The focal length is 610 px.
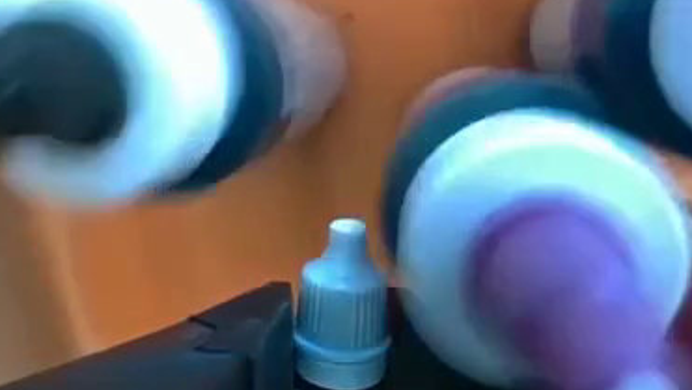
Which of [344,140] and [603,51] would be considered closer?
[603,51]

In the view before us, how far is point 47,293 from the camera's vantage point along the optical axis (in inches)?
6.81

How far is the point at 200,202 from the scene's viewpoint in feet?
0.550

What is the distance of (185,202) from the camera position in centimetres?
16.8

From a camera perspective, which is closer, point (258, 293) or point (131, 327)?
point (258, 293)

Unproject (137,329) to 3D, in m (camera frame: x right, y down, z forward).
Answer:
(-0.064, 0.041, 0.179)

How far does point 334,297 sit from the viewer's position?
0.299 ft

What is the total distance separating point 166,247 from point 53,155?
0.352 ft

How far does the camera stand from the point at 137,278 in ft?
0.576

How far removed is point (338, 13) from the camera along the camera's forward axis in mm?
152

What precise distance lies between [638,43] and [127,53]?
0.177ft

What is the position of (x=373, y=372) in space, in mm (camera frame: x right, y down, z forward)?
(4, 27, 94)

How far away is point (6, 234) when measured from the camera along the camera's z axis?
161 mm

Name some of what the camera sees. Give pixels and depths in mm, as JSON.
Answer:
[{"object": "small white-capped dropper bottle", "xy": [340, 359], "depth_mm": 92}]

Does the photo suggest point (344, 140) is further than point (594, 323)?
Yes

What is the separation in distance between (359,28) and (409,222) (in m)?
0.098

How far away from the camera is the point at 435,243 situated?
62mm

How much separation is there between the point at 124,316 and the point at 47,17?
0.132 meters
